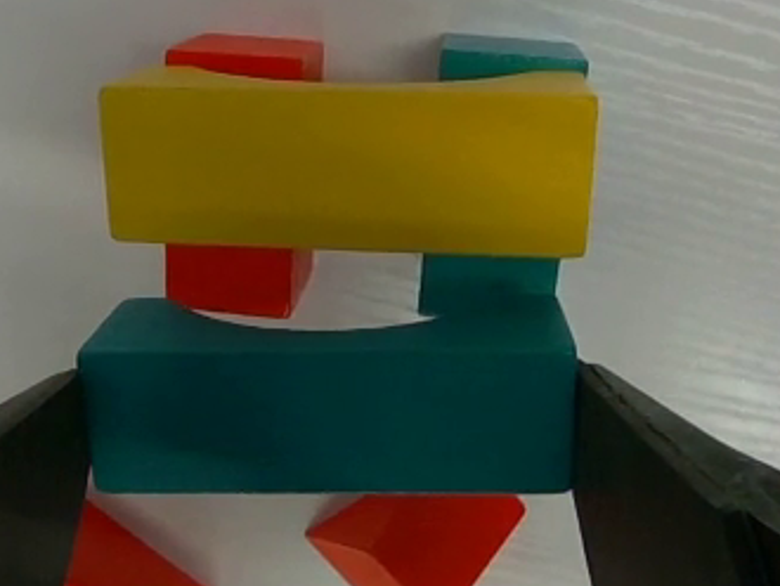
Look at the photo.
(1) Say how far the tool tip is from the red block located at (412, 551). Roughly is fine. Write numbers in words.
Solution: Seven centimetres
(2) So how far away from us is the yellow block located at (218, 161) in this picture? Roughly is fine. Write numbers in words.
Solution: Fourteen centimetres
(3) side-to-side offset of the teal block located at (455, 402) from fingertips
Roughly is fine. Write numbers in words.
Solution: Two centimetres right
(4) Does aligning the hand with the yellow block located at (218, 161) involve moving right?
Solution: No
